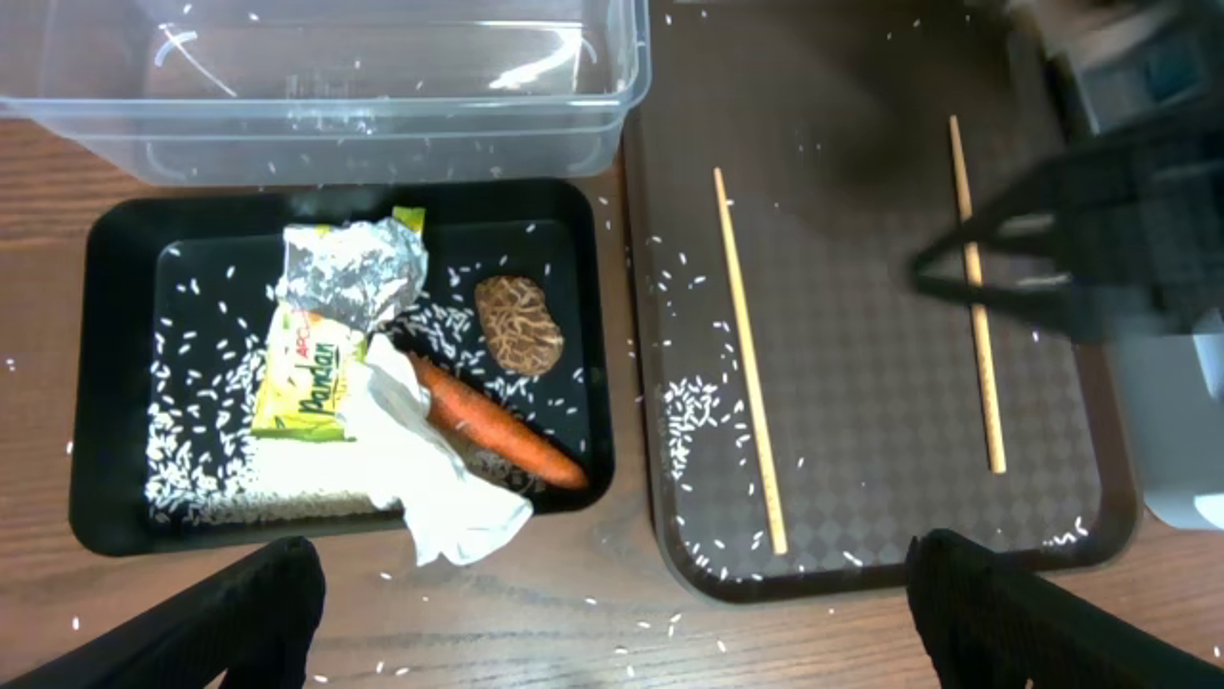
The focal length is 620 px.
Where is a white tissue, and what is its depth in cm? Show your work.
Pixel: (465, 515)
Edges: (350, 387), (490, 553)
Apparent size = sqrt((490 - 350)^2 + (553 - 387)^2) = 217 px
Physical size ≈ 10.3 cm
Depth = focal length * physical size / apparent size = 620 * 10.3 / 217 = 29.4 cm
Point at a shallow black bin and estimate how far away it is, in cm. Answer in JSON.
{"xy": [218, 230], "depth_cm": 36.4}
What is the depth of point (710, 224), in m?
0.398
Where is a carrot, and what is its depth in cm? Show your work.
Pixel: (465, 412)
Edges: (431, 393), (582, 487)
Apparent size = sqrt((582 - 431)^2 + (487 - 393)^2) = 178 px
Physical size ≈ 9.7 cm
Depth = focal length * physical size / apparent size = 620 * 9.7 / 178 = 33.8 cm
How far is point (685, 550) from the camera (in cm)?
35.8
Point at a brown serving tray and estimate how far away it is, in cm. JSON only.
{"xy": [809, 92], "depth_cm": 42.3}
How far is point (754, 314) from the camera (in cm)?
38.8
